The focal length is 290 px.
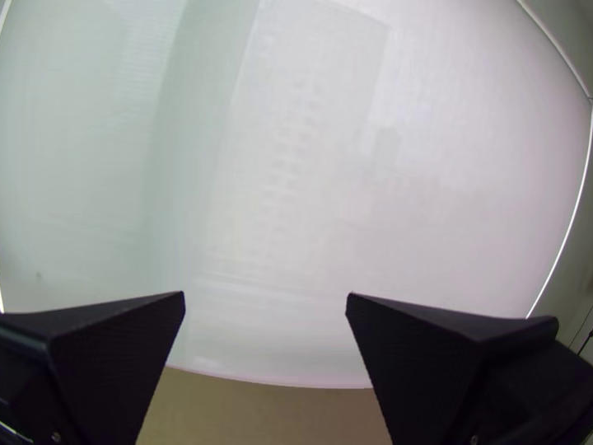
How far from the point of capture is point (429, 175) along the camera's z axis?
552 mm

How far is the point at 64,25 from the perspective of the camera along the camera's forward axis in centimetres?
29.1

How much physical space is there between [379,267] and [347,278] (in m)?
0.08

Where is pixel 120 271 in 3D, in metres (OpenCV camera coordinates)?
(-0.349, 0.099, 0.486)

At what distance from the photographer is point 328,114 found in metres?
0.47

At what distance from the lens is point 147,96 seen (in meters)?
0.39

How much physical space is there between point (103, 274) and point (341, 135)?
54.2 centimetres

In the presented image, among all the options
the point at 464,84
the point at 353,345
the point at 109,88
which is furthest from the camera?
the point at 353,345

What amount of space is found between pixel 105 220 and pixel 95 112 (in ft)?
0.67

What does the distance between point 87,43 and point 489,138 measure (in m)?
0.87

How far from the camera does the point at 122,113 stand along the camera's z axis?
1.283ft

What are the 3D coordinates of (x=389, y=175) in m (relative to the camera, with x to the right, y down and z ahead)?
(0.183, -0.091, 0.535)

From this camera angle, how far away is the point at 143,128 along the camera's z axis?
1.347 feet

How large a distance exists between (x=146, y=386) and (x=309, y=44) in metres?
0.51

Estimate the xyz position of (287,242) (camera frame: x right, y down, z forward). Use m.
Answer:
(-0.018, 0.038, 0.539)

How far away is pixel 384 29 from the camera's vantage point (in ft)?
1.40

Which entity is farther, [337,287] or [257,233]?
[337,287]

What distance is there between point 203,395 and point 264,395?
14.8 centimetres

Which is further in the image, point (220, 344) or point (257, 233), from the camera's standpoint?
point (220, 344)

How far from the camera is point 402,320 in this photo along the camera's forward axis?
7.2 centimetres

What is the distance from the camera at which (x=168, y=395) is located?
0.50 meters

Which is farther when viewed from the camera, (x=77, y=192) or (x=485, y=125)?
(x=485, y=125)

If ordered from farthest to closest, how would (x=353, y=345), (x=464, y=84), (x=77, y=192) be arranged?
(x=353, y=345), (x=464, y=84), (x=77, y=192)
